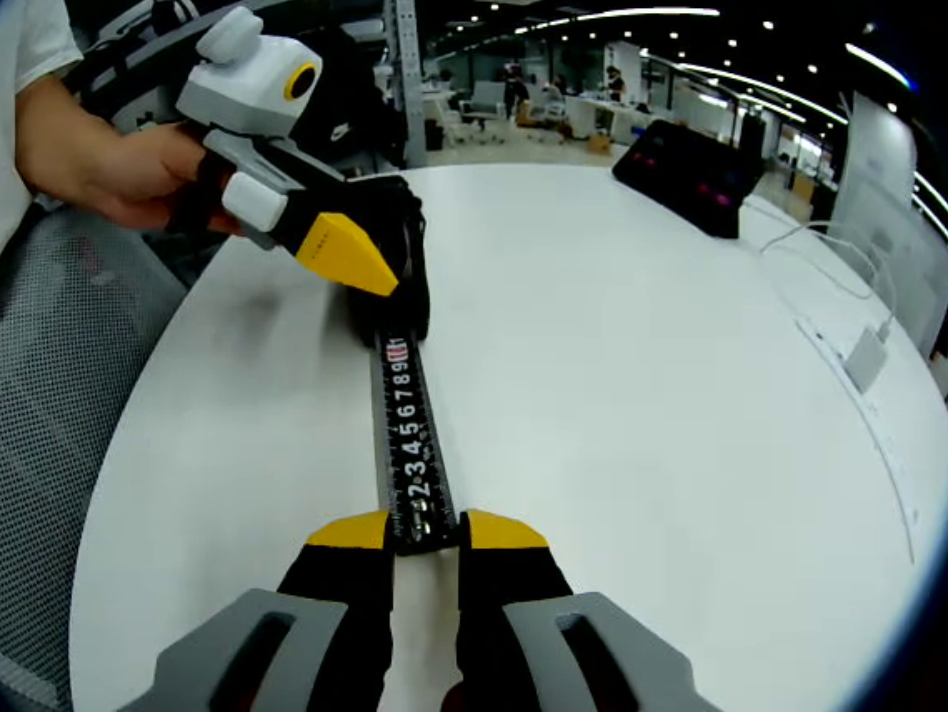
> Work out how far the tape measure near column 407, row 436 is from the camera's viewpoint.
5.7 inches
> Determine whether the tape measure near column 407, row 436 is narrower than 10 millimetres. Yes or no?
no
